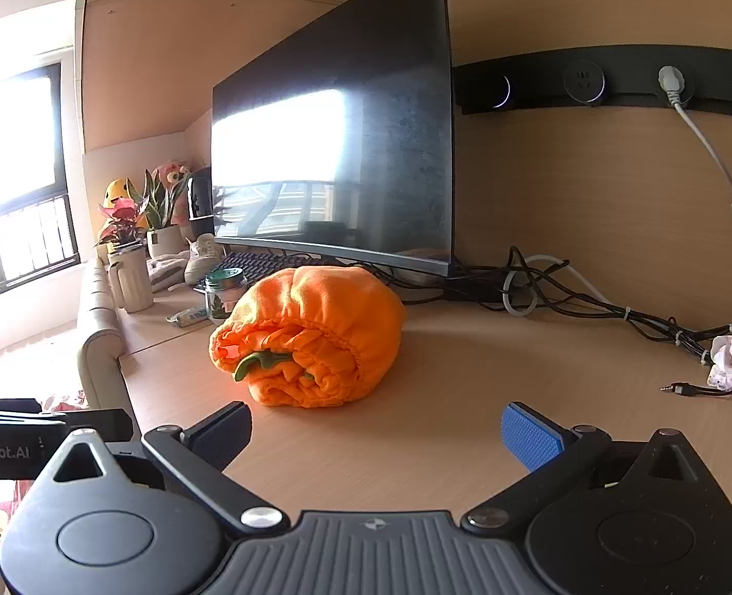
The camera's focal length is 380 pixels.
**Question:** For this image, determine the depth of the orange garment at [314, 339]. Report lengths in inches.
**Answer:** Around 13.9 in.

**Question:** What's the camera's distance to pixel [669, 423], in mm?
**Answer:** It's 255 mm away.

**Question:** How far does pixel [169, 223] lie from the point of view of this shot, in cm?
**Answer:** 158.4 cm or so.

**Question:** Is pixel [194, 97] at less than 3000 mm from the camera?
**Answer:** yes

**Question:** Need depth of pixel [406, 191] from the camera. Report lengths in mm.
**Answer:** 463 mm.

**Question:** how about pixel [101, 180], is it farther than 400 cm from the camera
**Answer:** no

